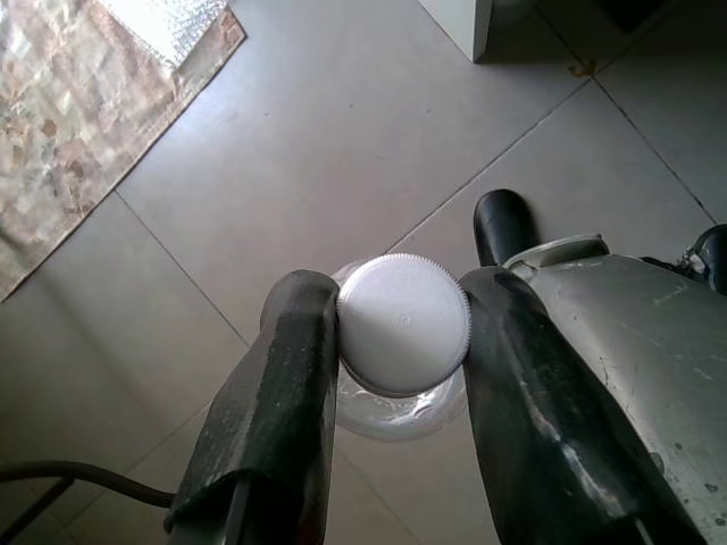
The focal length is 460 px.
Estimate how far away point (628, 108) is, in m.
0.53
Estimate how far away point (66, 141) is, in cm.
68.0
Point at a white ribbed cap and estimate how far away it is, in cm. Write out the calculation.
Location: (402, 307)
Edge pixels: (403, 254), (403, 395)
Size in pixels = 395 - 254 = 141 px
Physical size ~ 2.8 cm
Depth = focal length * physical size / size in pixels = 460 * 2.8 / 141 = 9.1 cm
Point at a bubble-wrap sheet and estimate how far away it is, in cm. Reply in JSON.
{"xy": [170, 27], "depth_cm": 60.5}
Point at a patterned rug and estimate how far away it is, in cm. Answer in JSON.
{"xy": [89, 99], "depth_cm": 65.7}
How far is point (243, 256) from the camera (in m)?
0.66
